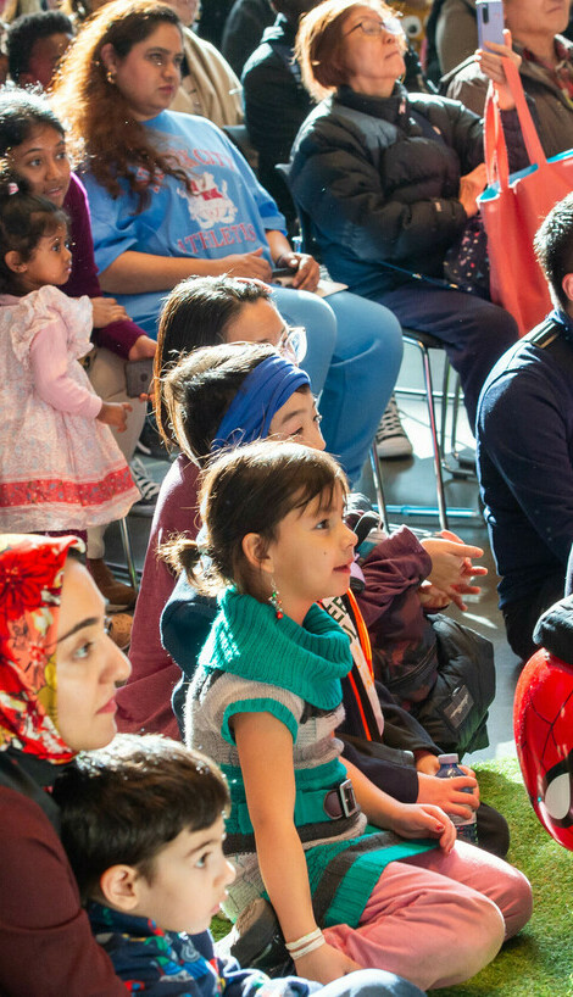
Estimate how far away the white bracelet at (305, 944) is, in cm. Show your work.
Opposite edges: (288, 953), (323, 935)
Real size ≈ 5.1 cm
Size in the image = √((323 - 288)² + (953 - 935)²) = 39 px
Focal length ≈ 2470 px
Distance from the camera = focal length × real size / size in the image = 2470 × 5.1 / 39 = 323.0 cm
